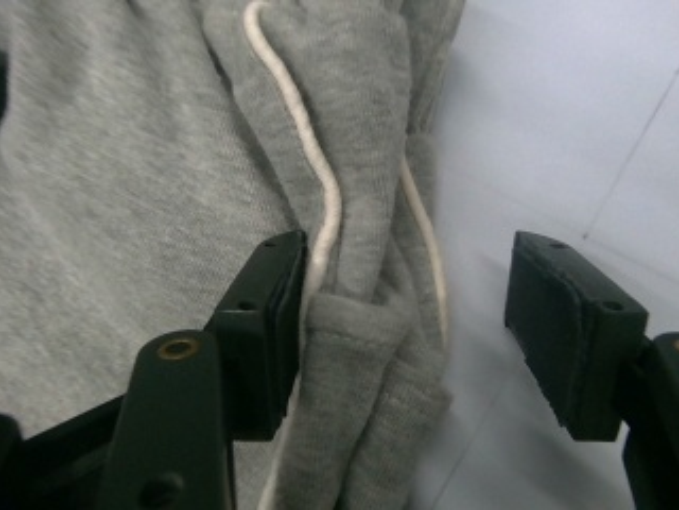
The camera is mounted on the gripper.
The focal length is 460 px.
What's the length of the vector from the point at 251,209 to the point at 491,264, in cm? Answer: 5.8 centimeters
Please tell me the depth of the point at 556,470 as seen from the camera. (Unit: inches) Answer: 3.8 inches
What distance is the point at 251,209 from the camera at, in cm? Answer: 10.0 centimeters
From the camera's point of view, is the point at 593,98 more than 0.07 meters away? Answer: Yes
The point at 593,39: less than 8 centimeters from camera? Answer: No
